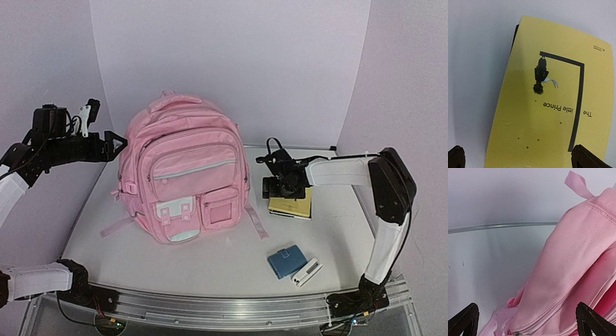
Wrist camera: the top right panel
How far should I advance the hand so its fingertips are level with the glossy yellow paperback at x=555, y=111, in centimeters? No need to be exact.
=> 5cm
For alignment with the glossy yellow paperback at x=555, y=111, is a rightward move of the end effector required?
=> Yes
